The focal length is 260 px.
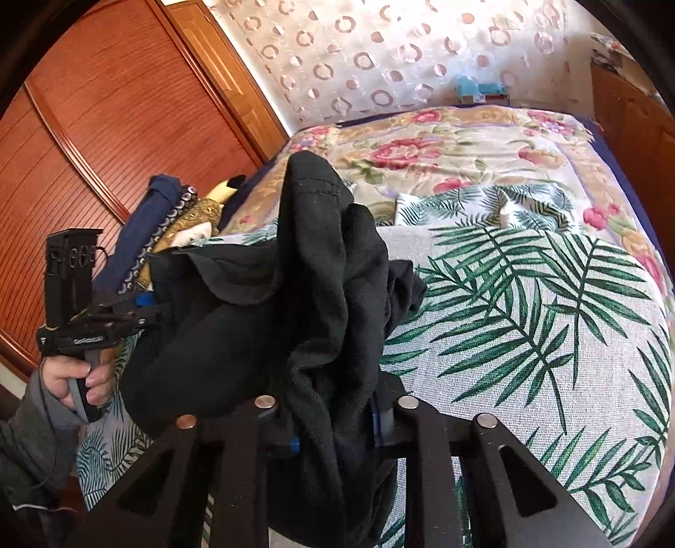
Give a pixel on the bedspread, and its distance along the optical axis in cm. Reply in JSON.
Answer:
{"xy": [527, 320], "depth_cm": 14.7}

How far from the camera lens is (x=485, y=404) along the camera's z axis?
12.7 cm

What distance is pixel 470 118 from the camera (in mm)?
748

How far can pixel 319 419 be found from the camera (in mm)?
81

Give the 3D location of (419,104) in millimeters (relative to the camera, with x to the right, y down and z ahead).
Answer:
(527, -1183, 1355)

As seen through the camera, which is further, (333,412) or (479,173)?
(479,173)

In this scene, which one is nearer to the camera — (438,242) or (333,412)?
(333,412)

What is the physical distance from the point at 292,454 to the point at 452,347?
12.5 centimetres

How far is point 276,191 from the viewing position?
2.862 ft

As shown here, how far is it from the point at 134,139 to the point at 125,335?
94.6 centimetres

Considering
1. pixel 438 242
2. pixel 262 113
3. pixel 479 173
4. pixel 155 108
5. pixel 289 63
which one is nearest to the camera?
pixel 438 242

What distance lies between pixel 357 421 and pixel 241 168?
51.81 inches

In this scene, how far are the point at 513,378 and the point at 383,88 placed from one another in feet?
6.04

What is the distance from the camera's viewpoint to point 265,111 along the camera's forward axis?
170.7 centimetres

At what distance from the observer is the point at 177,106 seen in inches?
30.79

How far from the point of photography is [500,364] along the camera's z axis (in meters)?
0.14

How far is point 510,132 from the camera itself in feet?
2.04

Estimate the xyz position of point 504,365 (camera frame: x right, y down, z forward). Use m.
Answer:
(0.103, 0.047, 0.136)
